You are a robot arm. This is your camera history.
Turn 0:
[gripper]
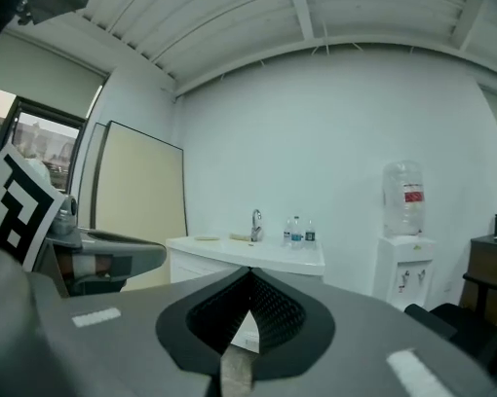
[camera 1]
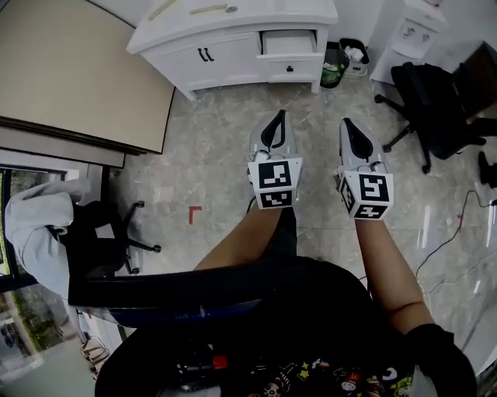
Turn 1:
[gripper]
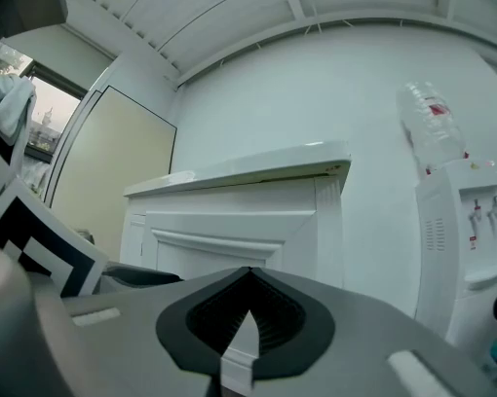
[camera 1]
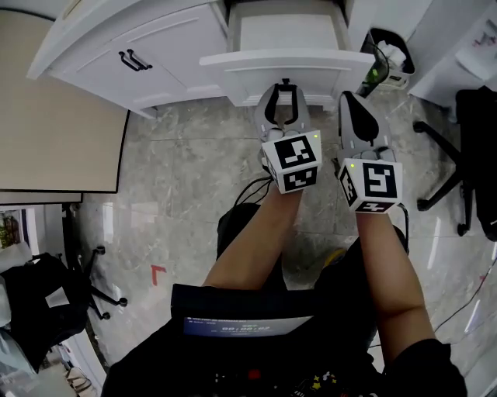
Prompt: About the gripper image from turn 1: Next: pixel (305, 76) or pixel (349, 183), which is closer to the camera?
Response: Pixel (349, 183)

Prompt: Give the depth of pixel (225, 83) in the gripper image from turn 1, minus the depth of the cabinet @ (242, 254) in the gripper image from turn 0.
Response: 653 millimetres

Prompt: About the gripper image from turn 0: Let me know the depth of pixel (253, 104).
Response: Approximately 1375 millimetres

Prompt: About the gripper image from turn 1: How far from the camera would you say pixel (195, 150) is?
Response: Approximately 1295 millimetres

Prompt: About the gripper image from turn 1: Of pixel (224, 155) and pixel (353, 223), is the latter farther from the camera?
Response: No

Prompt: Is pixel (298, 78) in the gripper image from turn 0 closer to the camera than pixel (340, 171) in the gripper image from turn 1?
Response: No

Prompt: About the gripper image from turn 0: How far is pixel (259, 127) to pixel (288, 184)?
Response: Approximately 622 millimetres

